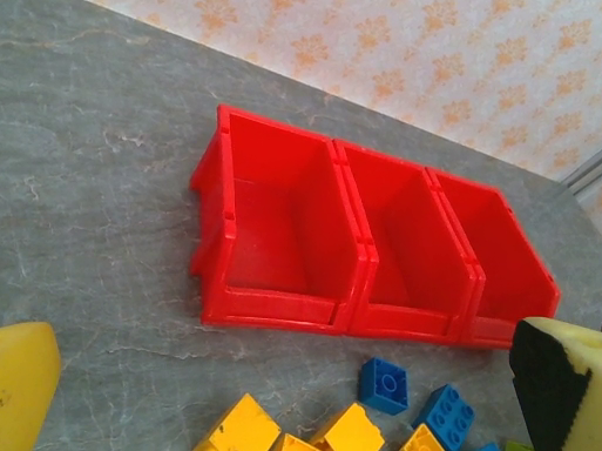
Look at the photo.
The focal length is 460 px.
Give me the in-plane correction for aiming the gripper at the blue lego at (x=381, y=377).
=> Right: 8.1 cm, then down: 23.4 cm
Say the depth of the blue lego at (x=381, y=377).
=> Roughly 36.6 cm
